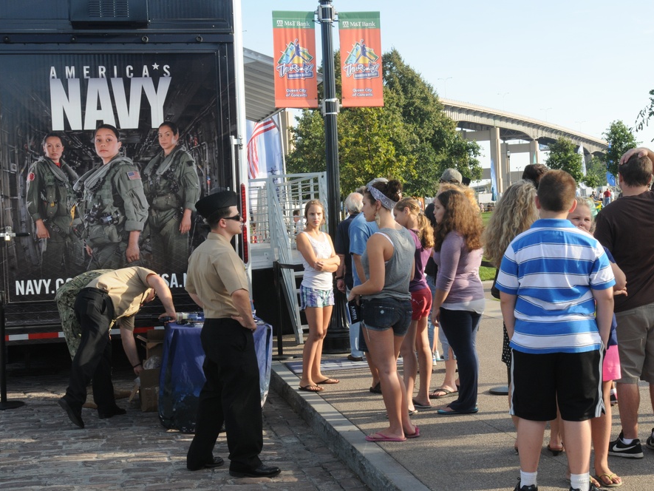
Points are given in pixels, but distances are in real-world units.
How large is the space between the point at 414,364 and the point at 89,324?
300 cm

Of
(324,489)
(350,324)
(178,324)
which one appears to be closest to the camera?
(324,489)

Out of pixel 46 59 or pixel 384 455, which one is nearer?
pixel 384 455

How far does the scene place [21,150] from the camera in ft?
26.3

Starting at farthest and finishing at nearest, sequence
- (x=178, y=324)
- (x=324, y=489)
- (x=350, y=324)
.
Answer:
(x=350, y=324), (x=178, y=324), (x=324, y=489)

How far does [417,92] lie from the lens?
5849 centimetres

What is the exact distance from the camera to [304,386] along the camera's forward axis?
25.6 ft

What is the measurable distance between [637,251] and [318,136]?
40.7m

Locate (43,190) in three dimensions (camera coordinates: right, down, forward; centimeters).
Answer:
(-280, -54, 804)

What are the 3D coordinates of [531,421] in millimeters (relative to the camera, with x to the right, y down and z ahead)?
(1066, 918, 4219)

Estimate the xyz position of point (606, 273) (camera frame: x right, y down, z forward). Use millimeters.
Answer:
(1464, 149, 4244)

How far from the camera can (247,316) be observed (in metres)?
5.60

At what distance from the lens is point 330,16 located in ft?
33.2

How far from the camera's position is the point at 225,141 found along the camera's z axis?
8.26 m

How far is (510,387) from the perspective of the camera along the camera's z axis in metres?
5.30

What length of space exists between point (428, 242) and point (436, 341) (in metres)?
1.35

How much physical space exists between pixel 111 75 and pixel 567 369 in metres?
5.68

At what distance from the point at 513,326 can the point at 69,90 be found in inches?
216

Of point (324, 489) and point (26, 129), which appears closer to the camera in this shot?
point (324, 489)

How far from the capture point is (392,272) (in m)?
5.79

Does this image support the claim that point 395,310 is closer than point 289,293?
Yes

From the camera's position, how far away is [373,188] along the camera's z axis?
592cm

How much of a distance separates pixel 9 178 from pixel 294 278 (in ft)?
12.5
